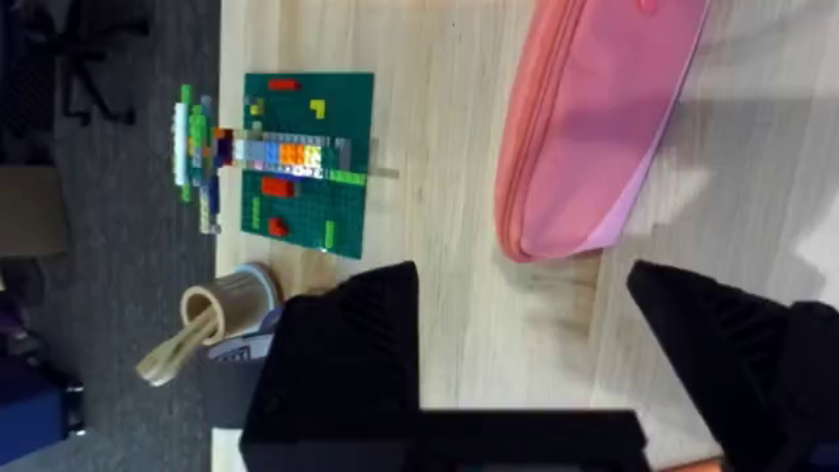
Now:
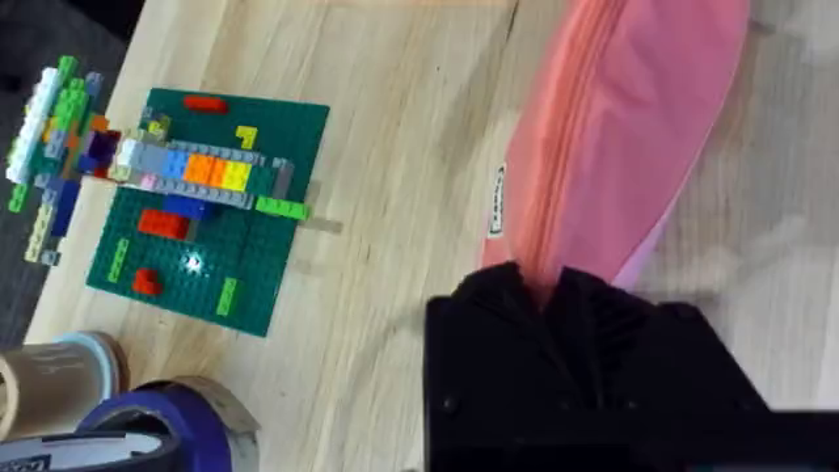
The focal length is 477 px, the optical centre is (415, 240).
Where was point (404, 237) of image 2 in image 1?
[444, 178]
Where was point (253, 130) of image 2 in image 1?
[322, 102]
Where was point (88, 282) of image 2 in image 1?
[242, 229]
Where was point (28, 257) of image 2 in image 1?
[203, 230]
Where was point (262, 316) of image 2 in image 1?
[356, 245]
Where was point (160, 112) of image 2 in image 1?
[255, 96]
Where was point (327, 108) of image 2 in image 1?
[372, 74]
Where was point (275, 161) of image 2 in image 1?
[337, 142]
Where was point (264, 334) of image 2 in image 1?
[360, 258]
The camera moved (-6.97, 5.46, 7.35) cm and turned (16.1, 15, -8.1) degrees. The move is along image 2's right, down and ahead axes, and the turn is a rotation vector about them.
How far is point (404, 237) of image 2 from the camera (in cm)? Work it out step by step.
Match in image 1: (444, 178)
Lens distortion: small
With the camera's turn undone = (444, 178) rotated by (-16.1, -15, 8.1) degrees = (316, 309)
Shift in x = 316 - 404 = -88 px
Pixels from centre = 316 - 415 = -99 px
Depth = (focal length * move right - pixels from centre * move ahead) / shift = (477 * (-6.97) - (-99) * 7.35) / (-88) = (-3324.69 - (-727.65)) / (-88) = -2597.04 / (-88) = 29.5 cm
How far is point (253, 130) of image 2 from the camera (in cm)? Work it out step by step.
Match in image 1: (322, 102)
Lens distortion: small
With the camera's turn undone = (322, 102) rotated by (-16.1, -15, 8.1) degrees = (202, 213)
Shift in y = 213 - 130 = 83 px
Pixels from centre = 213 - 240 = -27 px
Depth = (focal length * move down - pixels from centre * move ahead) / shift = (477 * 5.46 - (-27) * 7.35) / 83 = (2604.42 - (-198.45)) / 83 = 2802.87 / 83 = 33.8 cm
